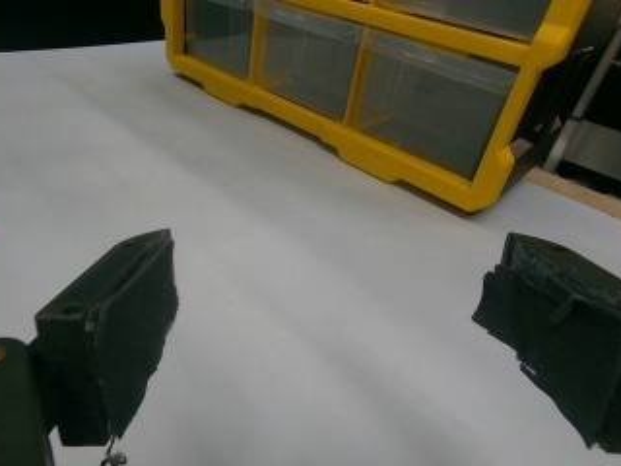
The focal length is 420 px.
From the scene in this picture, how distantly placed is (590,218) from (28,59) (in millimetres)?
598

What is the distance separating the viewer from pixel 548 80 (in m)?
0.28

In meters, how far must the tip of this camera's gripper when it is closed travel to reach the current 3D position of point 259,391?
0.09

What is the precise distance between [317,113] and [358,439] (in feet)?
0.95

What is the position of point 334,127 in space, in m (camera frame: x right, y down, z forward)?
(0.021, -0.092, 0.367)

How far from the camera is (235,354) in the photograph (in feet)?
0.63

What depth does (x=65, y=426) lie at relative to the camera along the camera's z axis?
0.215 feet

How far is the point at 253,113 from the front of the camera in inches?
16.90

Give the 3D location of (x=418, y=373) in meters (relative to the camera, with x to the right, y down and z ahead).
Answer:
(0.050, 0.065, 0.198)

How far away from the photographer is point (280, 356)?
0.20 meters

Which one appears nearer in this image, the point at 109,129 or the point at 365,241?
the point at 365,241

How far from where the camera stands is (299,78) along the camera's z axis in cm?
38.5

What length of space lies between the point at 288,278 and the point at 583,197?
307 mm

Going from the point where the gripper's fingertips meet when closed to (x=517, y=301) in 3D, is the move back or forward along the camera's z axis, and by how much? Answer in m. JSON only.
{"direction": "back", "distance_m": 0.022}

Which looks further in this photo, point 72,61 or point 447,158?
point 72,61

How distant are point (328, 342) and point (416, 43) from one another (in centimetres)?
21.7

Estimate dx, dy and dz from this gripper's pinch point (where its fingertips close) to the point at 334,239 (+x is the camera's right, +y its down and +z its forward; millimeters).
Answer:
(11, -2, 161)

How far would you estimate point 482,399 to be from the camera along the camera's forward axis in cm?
19.2

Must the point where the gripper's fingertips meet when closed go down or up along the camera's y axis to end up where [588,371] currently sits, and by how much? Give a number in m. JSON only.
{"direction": "down", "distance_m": 0.017}

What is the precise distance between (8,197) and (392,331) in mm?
251

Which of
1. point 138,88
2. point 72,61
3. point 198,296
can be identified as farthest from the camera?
point 72,61

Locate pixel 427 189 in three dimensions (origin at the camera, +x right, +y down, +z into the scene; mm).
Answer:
(89, -33, 325)

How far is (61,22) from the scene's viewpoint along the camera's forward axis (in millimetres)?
552

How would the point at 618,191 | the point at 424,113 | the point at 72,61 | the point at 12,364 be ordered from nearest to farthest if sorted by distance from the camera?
the point at 12,364
the point at 424,113
the point at 72,61
the point at 618,191

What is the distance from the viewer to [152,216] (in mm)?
265

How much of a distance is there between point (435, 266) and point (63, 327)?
23.5cm

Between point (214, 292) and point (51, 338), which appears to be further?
point (214, 292)
